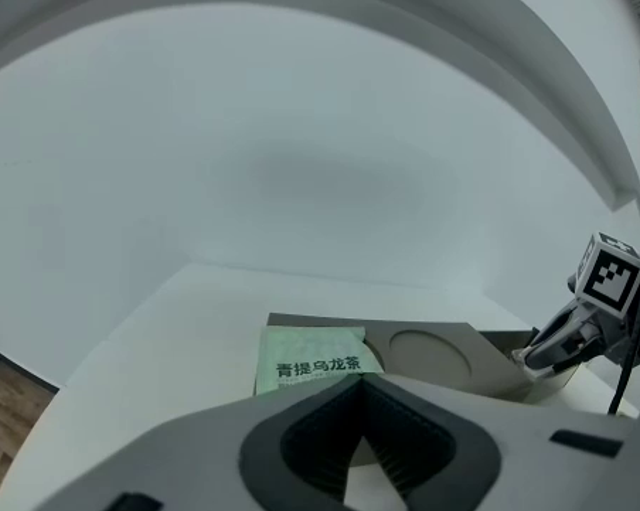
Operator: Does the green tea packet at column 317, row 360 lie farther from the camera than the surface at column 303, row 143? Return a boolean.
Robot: False
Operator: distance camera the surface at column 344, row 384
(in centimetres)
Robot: Roughly 9.0 centimeters
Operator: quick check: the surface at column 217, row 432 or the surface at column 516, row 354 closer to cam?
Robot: The surface at column 217, row 432
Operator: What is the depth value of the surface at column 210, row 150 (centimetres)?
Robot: Roughly 38.6 centimeters
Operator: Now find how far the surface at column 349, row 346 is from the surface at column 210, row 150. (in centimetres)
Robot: Roughly 42.9 centimeters
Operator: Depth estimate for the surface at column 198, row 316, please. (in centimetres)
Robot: Roughly 28.0 centimeters
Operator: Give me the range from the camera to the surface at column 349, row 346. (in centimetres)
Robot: Roughly 15.5 centimeters
